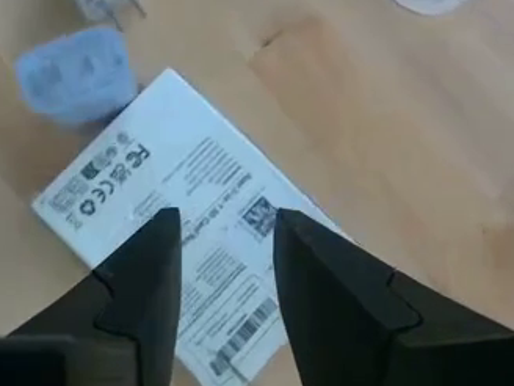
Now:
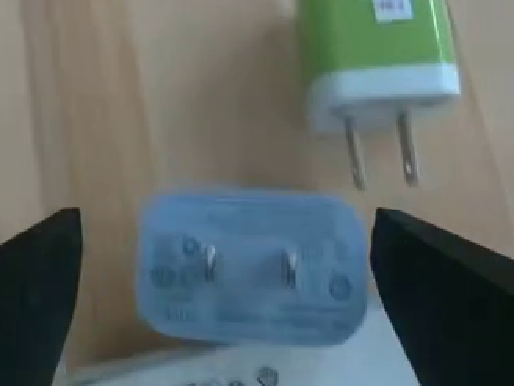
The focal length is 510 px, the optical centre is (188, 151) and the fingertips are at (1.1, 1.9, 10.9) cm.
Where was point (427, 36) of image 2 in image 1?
out of view
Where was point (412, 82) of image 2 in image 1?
out of view
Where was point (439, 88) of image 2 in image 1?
out of view
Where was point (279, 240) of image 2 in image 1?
[80, 51]
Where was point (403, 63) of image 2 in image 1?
out of view
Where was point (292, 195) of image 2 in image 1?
[76, 31]
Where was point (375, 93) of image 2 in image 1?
out of view
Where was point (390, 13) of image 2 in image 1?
out of view
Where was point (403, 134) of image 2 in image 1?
out of view
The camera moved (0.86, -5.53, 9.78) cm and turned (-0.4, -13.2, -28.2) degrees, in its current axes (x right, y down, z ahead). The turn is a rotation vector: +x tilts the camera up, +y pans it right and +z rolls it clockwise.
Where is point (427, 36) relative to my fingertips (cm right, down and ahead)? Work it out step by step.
Same point in image 1: out of view, so can't triangulate
Depth by eye ≈ 10.4 cm
Right of the camera = (x - centre x) × depth / focal length = (427 - 188) × 10.4 / 510 = 4.9 cm
Down from the camera = (y - centre y) × depth / focal length = (36 - 151) × 10.4 / 510 = -2.3 cm
From the fingertips = (right, down, depth) - fingertips = (4.9, -2.3, 10.4) - (1.1, 1.9, 10.9) = (3.8, -4.2, -0.5) cm
Between the fingers? no
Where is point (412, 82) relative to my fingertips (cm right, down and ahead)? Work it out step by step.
Same point in image 1: out of view, so can't triangulate
Depth by eye ≈ 10.3 cm
Right of the camera = (x - centre x) × depth / focal length = (412 - 188) × 10.3 / 510 = 4.5 cm
Down from the camera = (y - centre y) × depth / focal length = (82 - 151) × 10.3 / 510 = -1.4 cm
From the fingertips = (right, down, depth) - fingertips = (4.5, -1.4, 10.3) - (1.1, 1.9, 10.9) = (3.4, -3.3, -0.6) cm
Between the fingers? no
